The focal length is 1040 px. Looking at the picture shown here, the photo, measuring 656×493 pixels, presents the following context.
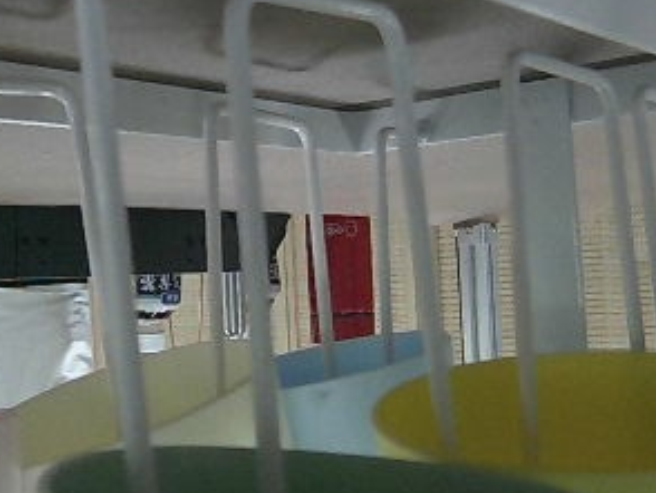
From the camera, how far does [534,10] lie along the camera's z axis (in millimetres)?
158

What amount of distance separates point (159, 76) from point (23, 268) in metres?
0.426

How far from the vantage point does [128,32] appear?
21.4 cm

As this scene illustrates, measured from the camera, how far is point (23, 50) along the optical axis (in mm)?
221

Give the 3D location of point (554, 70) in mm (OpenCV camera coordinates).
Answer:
(50, -39, 236)

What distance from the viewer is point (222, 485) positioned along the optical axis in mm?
153

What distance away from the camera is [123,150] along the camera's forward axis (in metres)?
0.395

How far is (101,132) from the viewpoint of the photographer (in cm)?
11.7

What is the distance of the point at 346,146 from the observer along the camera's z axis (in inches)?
13.46

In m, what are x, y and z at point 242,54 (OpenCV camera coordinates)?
(-0.013, -0.029, 0.158)

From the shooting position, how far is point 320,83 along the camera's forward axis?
0.291 m

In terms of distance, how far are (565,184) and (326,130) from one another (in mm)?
77

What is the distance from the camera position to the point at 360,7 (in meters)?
0.175

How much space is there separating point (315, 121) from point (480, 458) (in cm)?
15.4

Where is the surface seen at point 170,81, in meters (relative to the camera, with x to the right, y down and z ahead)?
(-0.042, -0.044, 0.272)

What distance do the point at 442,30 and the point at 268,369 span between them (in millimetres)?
121
